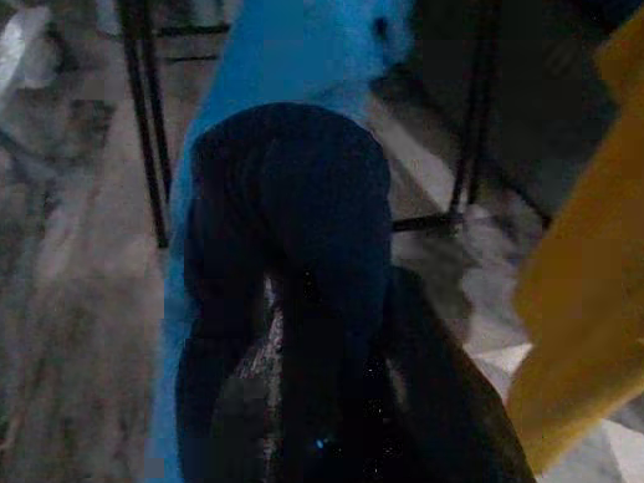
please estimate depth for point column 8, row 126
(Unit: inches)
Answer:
39.4
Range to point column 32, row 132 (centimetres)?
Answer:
100.6
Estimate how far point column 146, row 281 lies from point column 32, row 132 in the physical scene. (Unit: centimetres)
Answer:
44.6
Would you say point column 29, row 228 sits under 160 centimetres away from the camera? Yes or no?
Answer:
yes
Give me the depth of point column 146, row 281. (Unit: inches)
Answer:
33.0
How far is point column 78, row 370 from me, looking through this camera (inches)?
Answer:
28.7
